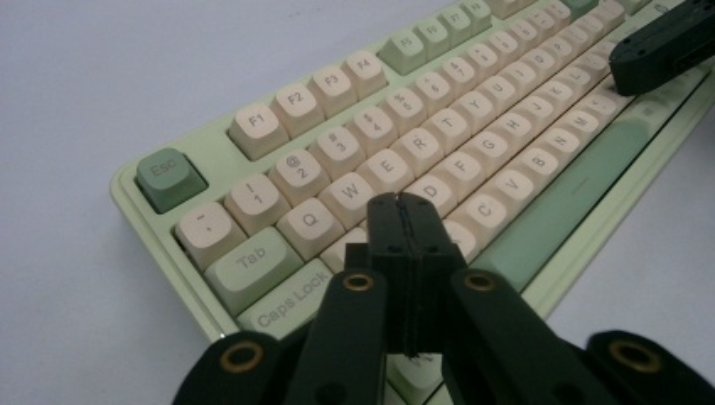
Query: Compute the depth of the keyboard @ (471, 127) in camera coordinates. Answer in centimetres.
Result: about 16.4 cm
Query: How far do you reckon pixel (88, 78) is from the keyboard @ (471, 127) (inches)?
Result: about 8.3 in
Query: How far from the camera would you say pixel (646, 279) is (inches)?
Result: about 6.2 in
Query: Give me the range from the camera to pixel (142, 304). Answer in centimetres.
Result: about 13.9 cm
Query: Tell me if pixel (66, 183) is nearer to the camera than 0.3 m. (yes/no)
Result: yes
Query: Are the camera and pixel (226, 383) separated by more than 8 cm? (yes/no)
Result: no
